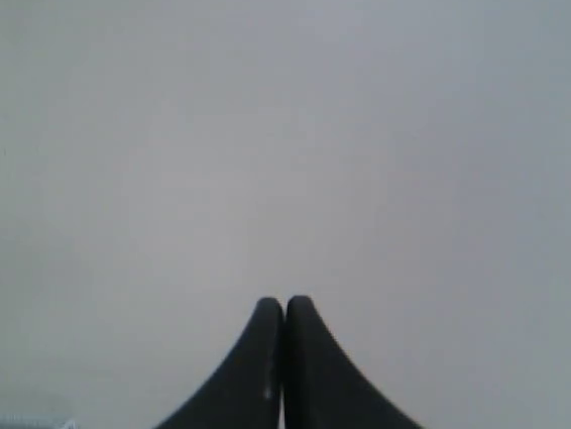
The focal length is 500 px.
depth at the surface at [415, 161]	24.4 in
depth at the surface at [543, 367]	25.8 in
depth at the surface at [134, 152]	24.4 in
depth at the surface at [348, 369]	3.4 in
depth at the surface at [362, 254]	25.0 in
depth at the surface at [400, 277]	25.2 in
